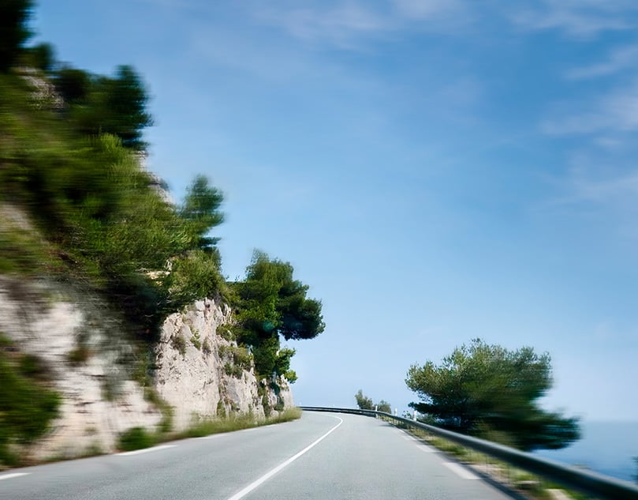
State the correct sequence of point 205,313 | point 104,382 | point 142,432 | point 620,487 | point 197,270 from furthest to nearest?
point 205,313
point 197,270
point 142,432
point 104,382
point 620,487

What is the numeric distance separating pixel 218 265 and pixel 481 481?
1299 inches

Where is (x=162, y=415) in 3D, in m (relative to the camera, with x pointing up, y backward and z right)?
(-4.95, -19.92, -4.67)

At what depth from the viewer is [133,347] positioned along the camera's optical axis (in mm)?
9969

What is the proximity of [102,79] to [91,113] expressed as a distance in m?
1.02

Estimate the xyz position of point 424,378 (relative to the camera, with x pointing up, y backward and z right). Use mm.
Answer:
(-9179, -47594, 7546)

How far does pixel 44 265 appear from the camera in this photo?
8266mm

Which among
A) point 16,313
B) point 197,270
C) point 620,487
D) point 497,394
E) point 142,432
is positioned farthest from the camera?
point 197,270

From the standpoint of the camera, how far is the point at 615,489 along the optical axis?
18.4 feet

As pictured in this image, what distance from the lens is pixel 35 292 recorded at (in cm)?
815

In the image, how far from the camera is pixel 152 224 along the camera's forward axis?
37.5ft

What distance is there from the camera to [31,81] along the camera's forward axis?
10.1m

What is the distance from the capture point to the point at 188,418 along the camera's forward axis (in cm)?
2281

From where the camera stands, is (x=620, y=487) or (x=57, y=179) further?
(x=57, y=179)

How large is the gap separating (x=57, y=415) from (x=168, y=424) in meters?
9.44

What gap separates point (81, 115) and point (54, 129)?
124 cm

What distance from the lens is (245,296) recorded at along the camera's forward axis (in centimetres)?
5072

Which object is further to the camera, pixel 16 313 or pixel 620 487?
pixel 16 313

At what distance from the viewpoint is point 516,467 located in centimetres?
932

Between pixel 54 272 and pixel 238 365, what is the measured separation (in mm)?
38290

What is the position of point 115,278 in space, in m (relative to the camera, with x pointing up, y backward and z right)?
(-0.41, -9.72, -2.97)

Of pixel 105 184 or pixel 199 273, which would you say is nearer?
pixel 105 184

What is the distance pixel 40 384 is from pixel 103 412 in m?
3.95
